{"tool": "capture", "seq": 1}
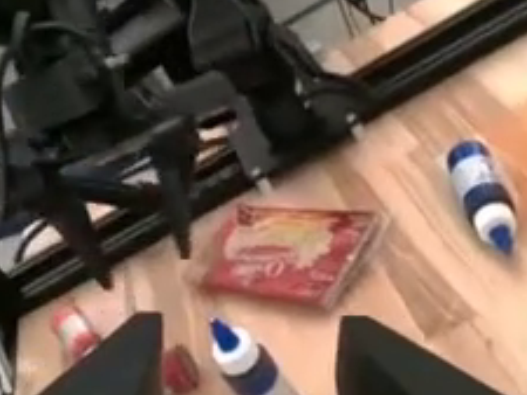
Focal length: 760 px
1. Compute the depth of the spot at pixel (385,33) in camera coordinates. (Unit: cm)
90.2
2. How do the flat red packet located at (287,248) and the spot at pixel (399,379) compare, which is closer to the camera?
spot at pixel (399,379)
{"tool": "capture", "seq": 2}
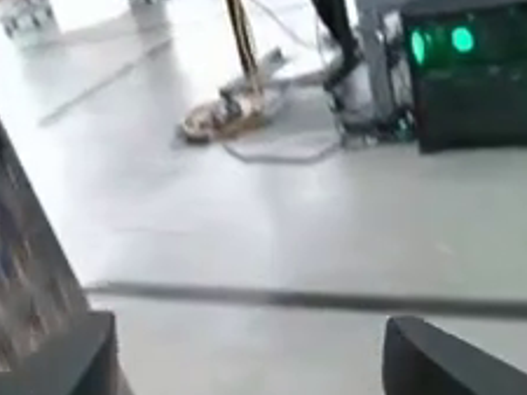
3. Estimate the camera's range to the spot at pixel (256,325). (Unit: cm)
215.3
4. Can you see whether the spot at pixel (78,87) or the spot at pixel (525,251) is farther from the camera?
spot at pixel (78,87)
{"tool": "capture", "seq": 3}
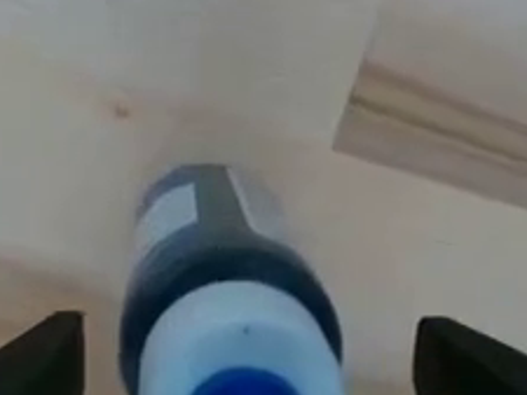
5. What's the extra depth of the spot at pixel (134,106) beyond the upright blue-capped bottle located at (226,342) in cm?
8.4
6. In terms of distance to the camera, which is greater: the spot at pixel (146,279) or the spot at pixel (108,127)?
spot at pixel (108,127)
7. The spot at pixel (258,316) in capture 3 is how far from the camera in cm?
10.0
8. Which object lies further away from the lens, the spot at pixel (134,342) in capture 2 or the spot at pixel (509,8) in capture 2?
spot at pixel (509,8) in capture 2
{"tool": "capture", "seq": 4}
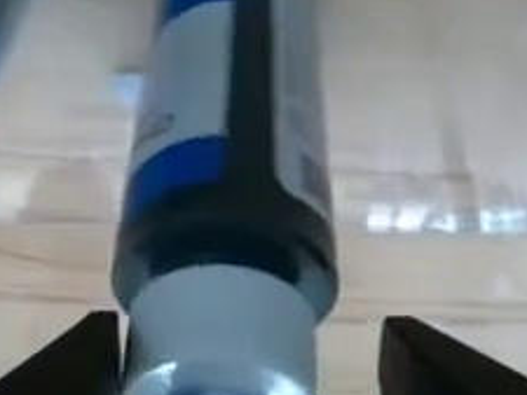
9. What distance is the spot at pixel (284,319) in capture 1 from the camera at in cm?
63.3
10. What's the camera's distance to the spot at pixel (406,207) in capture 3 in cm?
19.5
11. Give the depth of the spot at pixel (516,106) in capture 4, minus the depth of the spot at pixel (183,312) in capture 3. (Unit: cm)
8.9
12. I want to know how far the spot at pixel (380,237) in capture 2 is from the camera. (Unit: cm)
250.8
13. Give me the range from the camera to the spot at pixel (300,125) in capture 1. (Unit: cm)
77.6
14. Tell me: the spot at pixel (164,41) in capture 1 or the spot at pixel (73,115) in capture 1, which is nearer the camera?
spot at pixel (73,115) in capture 1
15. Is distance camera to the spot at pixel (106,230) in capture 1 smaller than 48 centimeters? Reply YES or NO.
NO
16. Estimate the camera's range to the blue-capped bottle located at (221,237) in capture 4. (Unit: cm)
10.4
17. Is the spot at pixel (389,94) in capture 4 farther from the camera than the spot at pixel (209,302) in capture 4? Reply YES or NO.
YES
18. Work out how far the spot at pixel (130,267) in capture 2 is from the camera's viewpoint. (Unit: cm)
265.7
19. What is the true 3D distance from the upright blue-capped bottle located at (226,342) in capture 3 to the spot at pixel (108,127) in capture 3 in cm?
9.7
